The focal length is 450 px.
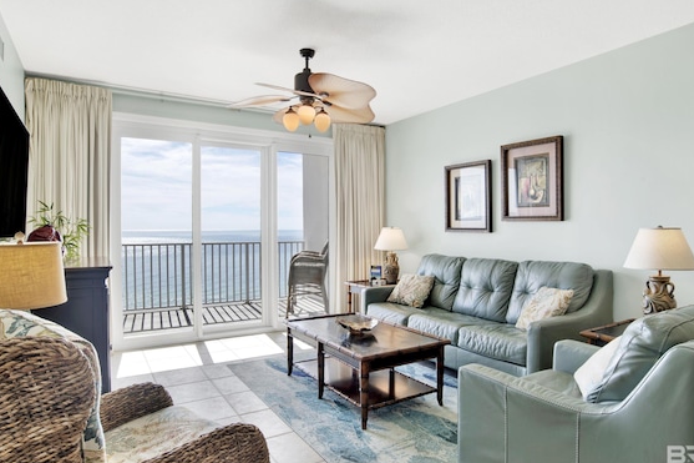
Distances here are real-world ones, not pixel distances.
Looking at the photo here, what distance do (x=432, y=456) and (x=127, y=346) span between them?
343 cm

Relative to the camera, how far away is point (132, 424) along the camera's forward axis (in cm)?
177

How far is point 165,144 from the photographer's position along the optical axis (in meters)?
4.76

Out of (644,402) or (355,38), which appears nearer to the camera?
(644,402)

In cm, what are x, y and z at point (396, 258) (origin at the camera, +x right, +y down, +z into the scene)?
(59, 32, 529)

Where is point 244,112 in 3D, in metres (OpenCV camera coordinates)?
(-1.16, -1.34, 5.10)

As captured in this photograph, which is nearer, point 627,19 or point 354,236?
point 627,19

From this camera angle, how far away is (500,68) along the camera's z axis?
12.5 feet

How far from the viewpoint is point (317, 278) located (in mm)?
5645

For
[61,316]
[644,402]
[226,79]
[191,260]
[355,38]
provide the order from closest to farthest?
[644,402] < [61,316] < [355,38] < [226,79] < [191,260]

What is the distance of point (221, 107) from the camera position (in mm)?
4948

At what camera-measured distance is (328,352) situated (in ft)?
10.2

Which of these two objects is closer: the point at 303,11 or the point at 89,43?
the point at 303,11

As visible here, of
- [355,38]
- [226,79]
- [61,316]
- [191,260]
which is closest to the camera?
[61,316]

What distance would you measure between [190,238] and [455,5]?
355cm

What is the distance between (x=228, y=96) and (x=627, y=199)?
3.77 metres

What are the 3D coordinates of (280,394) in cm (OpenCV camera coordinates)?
(-49, 121, 331)

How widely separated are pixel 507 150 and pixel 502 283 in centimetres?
127

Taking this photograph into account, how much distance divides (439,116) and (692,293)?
2973 mm

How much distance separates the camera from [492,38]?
319cm

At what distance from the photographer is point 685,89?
3.03 metres

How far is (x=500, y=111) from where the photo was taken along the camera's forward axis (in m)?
4.34

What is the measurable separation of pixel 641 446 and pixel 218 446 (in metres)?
1.37
